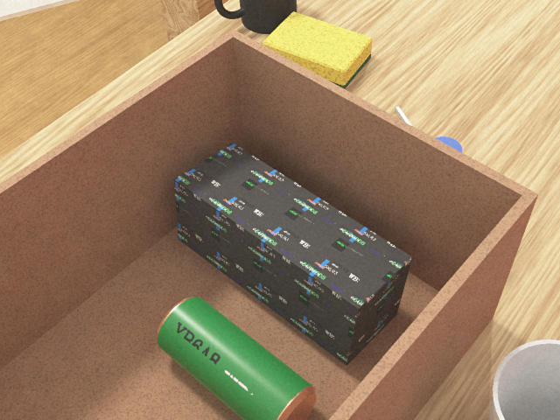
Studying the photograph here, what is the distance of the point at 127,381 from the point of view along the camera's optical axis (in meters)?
0.587

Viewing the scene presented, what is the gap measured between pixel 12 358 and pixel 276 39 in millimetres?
458

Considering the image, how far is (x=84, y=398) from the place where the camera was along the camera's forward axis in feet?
1.901

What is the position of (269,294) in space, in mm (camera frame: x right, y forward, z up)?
(-9, 601, -73)

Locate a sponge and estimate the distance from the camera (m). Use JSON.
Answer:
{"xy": [321, 47], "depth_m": 0.818}

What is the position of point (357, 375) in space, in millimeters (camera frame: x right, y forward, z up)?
(65, 579, -139)

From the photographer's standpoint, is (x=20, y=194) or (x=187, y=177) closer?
(x=20, y=194)

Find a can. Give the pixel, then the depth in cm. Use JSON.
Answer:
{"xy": [233, 364], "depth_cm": 53.4}

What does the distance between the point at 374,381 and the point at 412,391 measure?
0.105 meters

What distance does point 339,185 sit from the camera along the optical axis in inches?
24.99

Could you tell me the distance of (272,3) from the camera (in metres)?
0.852

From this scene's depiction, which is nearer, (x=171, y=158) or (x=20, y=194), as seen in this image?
(x=20, y=194)

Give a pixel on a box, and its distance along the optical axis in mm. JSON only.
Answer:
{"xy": [291, 250], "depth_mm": 560}

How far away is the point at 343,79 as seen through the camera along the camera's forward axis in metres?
0.799

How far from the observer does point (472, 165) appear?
0.499 meters

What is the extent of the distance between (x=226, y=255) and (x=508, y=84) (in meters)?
0.414

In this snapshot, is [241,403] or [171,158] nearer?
[241,403]

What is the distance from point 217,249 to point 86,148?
14.9 centimetres

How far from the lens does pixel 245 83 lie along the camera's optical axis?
640 mm

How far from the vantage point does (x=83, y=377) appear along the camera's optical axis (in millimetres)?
592
